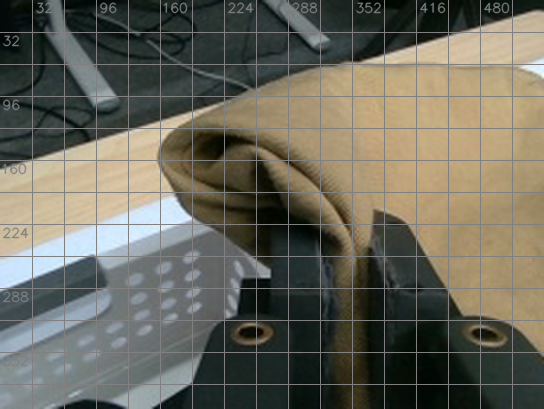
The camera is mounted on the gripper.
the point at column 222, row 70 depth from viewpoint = 157.3 centimeters
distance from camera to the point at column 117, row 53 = 156.2 centimeters
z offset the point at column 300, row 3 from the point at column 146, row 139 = 142.9 centimeters
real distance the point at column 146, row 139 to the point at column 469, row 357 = 40.2 centimeters
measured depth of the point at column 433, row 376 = 7.3 centimeters
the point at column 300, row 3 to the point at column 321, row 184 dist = 191.9 centimeters
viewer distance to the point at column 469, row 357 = 6.4 centimeters
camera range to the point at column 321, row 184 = 8.9 centimeters
